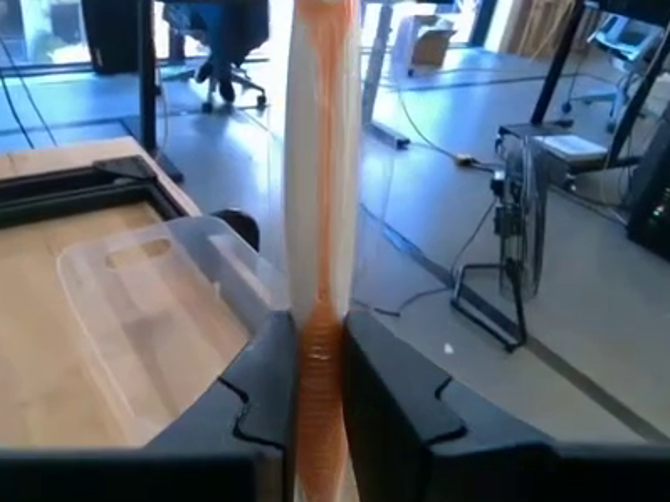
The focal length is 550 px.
Give the depth of point x=383, y=178 relative to the camera. Give it in feet. No need to be exact. Format: JSON -> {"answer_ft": 9}
Give the depth of point x=544, y=376 relative to the camera. Give it in feet. No need to be exact. Format: JSON -> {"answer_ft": 6}
Give the depth of point x=660, y=318 relative to the camera. Give it in feet. No need to be exact. Format: JSON -> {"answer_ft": 7}
Give the depth of point x=585, y=366 relative to the camera. Give it in feet. No need to be exact. Format: JSON -> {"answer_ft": 6}
Give the depth of point x=450, y=334 relative to the camera. Give it in feet. No need to be exact. Format: JSON -> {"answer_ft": 6}
Give the depth of point x=544, y=22 relative to the camera. Give it in feet. No need to be exact. Format: JSON -> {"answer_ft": 18}
What's the distance between the orange-handled toothbrush near x=321, y=136 and point x=544, y=22, in feet? No need to be exact. Format: JSON -> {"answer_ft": 20}
Any idea how far point x=96, y=405 is from point x=383, y=178, in feet? No need to be exact. Format: JSON -> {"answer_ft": 8}
